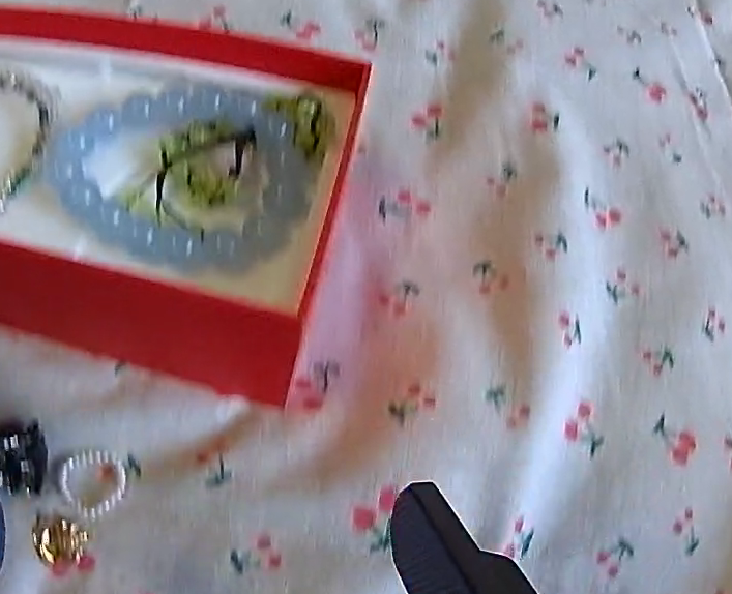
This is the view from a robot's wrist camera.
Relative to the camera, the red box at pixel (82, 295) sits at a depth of 14.7 cm.
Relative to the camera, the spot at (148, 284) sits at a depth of 13.6 cm.
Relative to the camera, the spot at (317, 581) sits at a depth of 16.0 cm.
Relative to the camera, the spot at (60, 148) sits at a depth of 17.0 cm.
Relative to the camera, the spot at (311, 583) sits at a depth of 15.9 cm.
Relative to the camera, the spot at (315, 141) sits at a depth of 17.7 cm.
